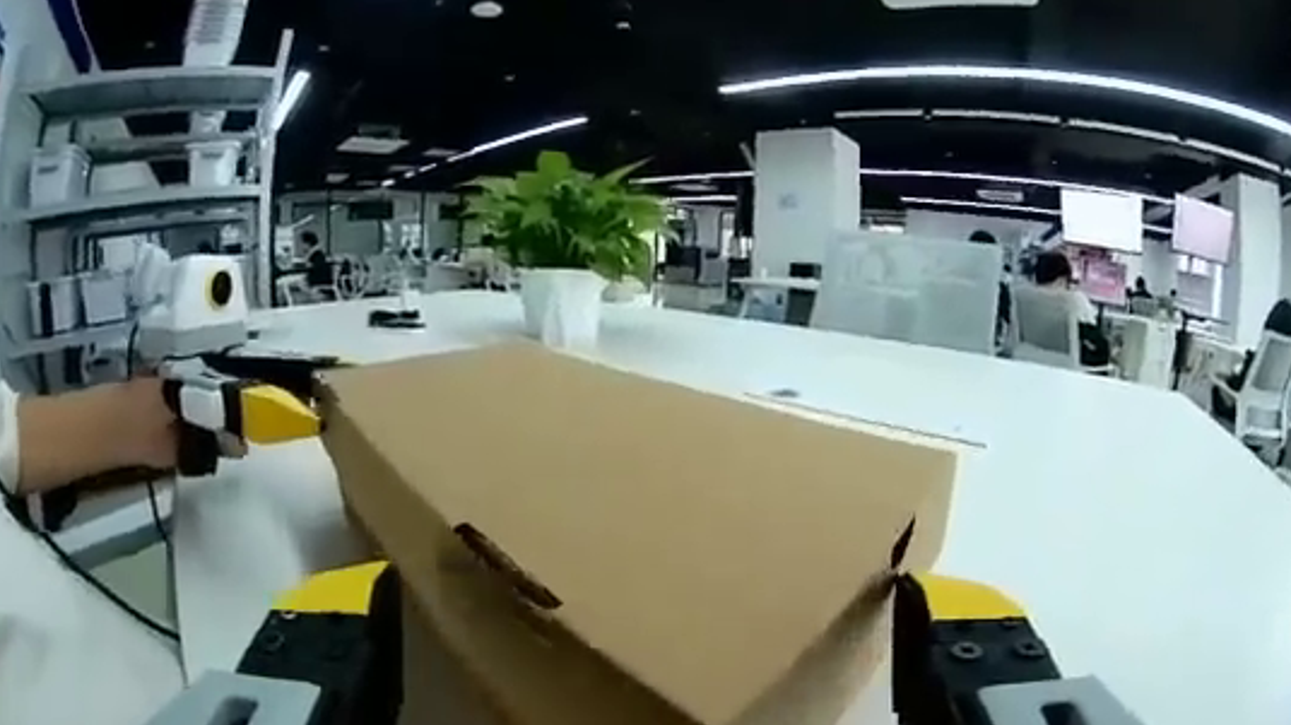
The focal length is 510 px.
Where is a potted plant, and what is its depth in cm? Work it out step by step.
Pixel: (576, 230)
Endpoints: (520, 269), (654, 198)
Span in the image = √((654 − 520)² + (269 − 198)²) = 152 px
Actual span ≈ 26.6 cm
Distance = focal length × actual span ÷ span in the image = 510 × 26.6 ÷ 152 = 89.2 cm
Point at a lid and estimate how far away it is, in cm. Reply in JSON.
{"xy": [694, 531], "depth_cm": 11.0}
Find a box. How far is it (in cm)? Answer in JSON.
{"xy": [646, 557], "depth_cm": 9.9}
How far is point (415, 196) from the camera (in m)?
5.49
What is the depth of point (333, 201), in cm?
517.4
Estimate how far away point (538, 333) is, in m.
0.91
